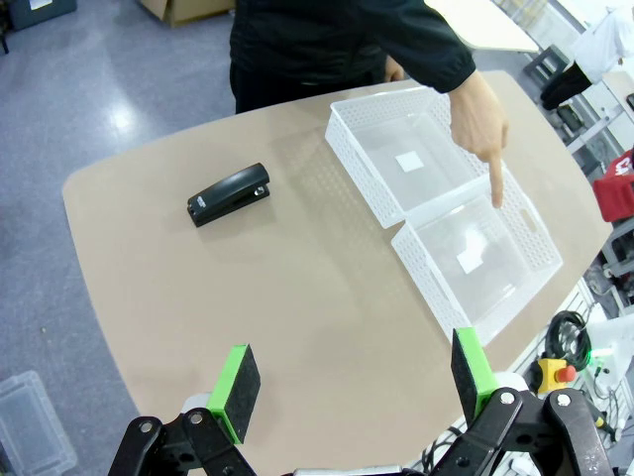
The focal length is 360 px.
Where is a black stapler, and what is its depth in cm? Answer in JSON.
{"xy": [229, 193], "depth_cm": 46.0}
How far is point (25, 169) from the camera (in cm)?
125.7
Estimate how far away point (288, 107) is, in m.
0.607
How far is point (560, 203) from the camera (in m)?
0.758
